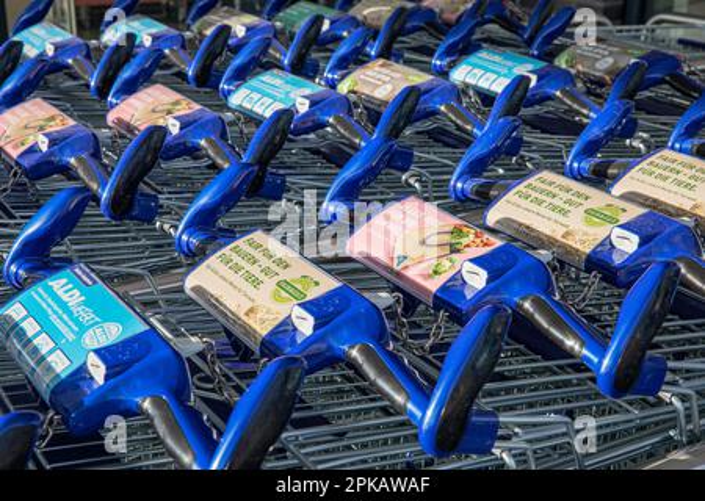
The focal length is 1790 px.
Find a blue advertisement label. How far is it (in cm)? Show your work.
Pixel: (494, 69)
Edges: (450, 75), (545, 63)
Size in the image = √((545 - 450)² + (75 - 63)²) = 96 px
Real size ≈ 16.3 cm
Depth = focal length · real size / size in the image = 1790 · 16.3 / 96 = 303.9 cm
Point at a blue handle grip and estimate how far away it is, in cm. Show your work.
Pixel: (466, 387)
Edges: (444, 454), (491, 306)
Size in the image = √((491 - 444)² + (454 - 306)²) = 155 px
Real size ≈ 14.3 cm
Depth = focal length · real size / size in the image = 1790 · 14.3 / 155 = 165.1 cm
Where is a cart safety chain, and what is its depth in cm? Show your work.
Pixel: (216, 371)
Edges: (202, 337), (231, 404)
Size in the image = √((231 - 202)² + (404 - 337)²) = 73 px
Real size ≈ 7.5 cm
Depth = focal length · real size / size in the image = 1790 · 7.5 / 73 = 183.9 cm
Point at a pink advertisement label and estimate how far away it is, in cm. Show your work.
Pixel: (419, 246)
Edges: (348, 245), (498, 245)
Size in the image = 498 - 348 = 150 px
Real size ≈ 16.8 cm
Depth = focal length · real size / size in the image = 1790 · 16.8 / 150 = 200.5 cm
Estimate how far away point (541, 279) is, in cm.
190.5
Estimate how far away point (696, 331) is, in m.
2.073
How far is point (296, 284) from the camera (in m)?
1.887
